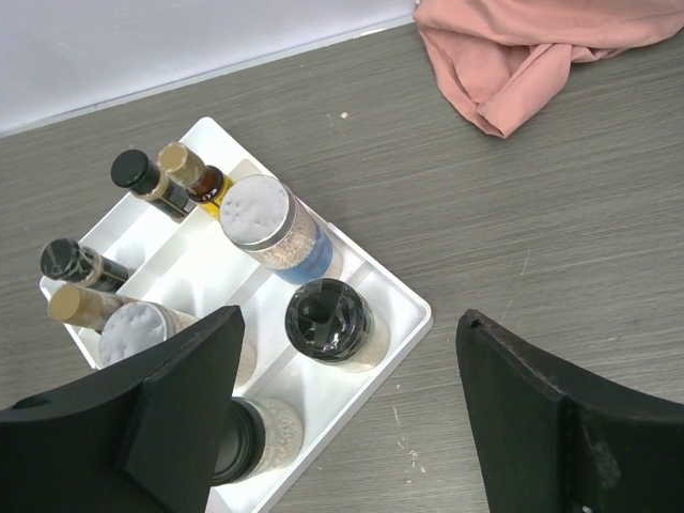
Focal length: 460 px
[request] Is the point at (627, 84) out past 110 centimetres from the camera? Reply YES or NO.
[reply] NO
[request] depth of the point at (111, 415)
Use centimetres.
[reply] 7.3 centimetres, roughly.
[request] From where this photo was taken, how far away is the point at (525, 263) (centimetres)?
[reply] About 42.8 centimetres.
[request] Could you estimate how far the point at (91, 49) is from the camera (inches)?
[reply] It's roughly 22.7 inches from the lens.
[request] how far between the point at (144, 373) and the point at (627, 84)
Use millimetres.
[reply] It comes to 525 millimetres.
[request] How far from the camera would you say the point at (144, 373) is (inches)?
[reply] 3.6 inches, roughly.
